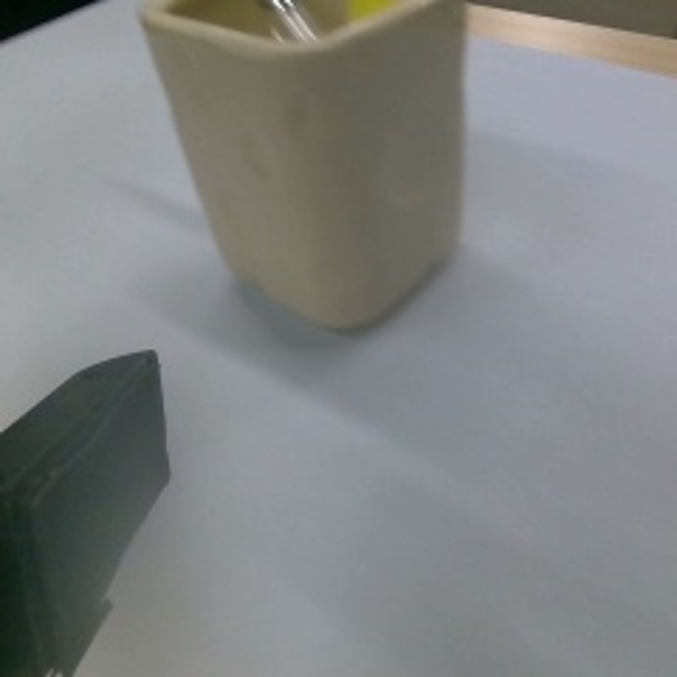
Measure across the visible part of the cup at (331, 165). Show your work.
Physical size ≈ 9.3 cm
Endpoints: (190, 165), (461, 165)
Apparent size = 461 - 190 = 271 px
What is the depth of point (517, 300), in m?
0.235
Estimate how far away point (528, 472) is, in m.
0.186
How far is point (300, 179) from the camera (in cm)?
17.5
